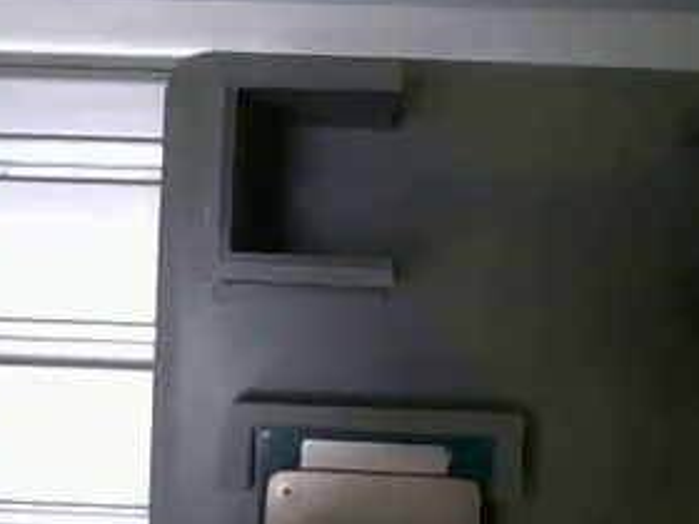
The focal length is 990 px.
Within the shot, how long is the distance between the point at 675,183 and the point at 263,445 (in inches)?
3.91

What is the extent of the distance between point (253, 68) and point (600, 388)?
96mm

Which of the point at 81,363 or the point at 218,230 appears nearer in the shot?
the point at 218,230

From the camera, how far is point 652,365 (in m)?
0.203

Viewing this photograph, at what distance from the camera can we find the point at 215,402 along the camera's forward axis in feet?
0.662

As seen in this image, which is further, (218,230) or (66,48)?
(66,48)

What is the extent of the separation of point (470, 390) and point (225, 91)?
8.0 cm

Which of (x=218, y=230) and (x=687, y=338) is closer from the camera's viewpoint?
(x=218, y=230)

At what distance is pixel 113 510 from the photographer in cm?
21.0

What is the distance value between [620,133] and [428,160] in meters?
0.040

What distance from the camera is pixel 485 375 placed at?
20.3 centimetres

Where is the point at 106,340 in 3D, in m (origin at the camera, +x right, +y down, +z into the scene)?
(-0.052, 0.017, 0.211)

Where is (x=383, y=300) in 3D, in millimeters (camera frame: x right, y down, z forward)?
(7, 8, 203)

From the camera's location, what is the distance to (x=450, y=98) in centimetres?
20.6

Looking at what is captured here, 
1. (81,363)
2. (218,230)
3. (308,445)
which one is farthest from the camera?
(81,363)

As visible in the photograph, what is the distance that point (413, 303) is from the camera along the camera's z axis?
20.3cm

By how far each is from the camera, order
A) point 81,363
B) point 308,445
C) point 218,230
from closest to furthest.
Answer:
point 218,230 < point 308,445 < point 81,363

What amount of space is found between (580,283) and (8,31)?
0.432 feet

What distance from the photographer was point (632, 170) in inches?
8.05

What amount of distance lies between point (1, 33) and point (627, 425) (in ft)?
0.510

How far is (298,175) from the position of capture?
8.05 inches

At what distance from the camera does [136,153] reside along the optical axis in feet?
0.694

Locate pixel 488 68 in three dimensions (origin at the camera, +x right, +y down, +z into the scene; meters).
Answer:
(0.029, -0.040, 0.207)
